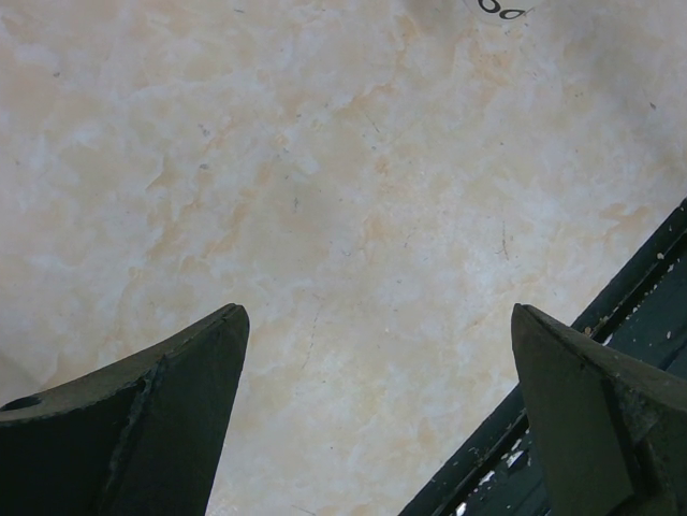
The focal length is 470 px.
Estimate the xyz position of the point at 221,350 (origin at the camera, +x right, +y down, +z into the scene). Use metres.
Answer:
(-0.033, 0.025, 0.129)

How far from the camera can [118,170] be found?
0.33m

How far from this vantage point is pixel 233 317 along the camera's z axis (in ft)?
0.46

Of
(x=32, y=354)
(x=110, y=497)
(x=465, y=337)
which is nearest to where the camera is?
(x=110, y=497)

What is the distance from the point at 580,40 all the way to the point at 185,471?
1.449 ft

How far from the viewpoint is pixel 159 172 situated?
33.2 centimetres

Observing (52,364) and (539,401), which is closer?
(539,401)

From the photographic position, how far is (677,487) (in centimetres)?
6.3

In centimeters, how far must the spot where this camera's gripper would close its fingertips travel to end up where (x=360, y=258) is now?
20.7

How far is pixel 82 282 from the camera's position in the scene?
0.32 meters

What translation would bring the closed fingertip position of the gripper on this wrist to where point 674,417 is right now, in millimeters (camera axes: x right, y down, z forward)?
(37, 4, -85)

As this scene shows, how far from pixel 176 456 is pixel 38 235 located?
279 millimetres

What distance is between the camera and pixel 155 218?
1.086 ft

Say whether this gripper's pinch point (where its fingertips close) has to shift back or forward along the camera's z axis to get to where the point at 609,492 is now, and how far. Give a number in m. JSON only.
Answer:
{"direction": "back", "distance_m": 0.066}

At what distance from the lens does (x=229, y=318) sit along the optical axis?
13.5cm

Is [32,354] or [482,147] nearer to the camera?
[32,354]

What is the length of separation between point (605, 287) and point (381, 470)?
248 millimetres

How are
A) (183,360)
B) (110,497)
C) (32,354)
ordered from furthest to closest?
1. (32,354)
2. (183,360)
3. (110,497)

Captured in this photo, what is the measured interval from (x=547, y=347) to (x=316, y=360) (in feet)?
0.83

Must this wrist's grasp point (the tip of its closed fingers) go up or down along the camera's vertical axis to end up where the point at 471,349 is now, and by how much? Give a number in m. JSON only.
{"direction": "down", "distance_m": 0.055}

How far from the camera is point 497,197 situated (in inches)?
14.74

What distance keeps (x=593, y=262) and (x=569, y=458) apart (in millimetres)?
337

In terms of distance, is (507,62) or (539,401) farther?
(507,62)

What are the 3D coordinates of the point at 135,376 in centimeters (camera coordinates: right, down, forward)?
(-3.9, 2.3, 9.1)

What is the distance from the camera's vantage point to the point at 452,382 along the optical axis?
367 millimetres

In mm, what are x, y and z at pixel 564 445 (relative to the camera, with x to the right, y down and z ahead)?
(51, 43, 103)

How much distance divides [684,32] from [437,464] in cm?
45.0
